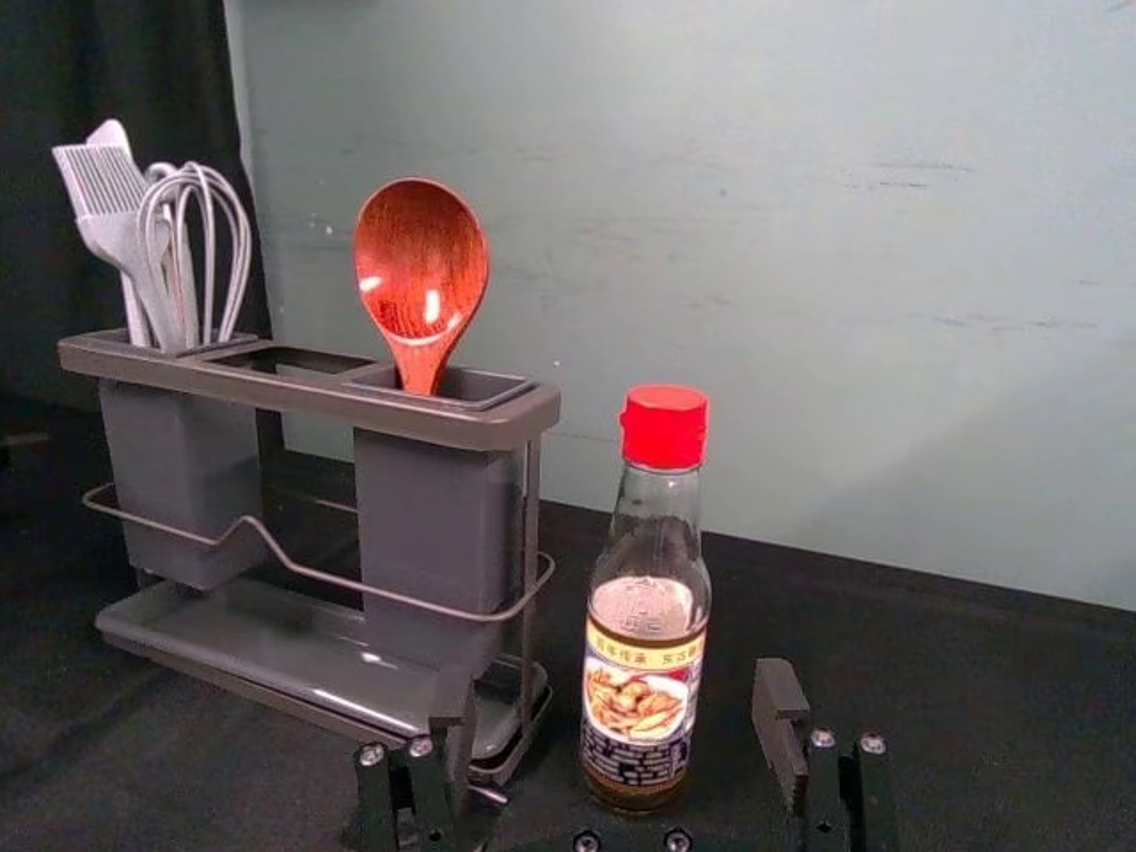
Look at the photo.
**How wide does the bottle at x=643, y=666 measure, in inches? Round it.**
~2 inches.

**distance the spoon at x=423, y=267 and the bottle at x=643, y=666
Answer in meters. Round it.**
~0.18 meters.

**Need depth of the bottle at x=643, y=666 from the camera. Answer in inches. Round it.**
~10 inches.

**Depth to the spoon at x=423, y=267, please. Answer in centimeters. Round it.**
~30 centimeters.

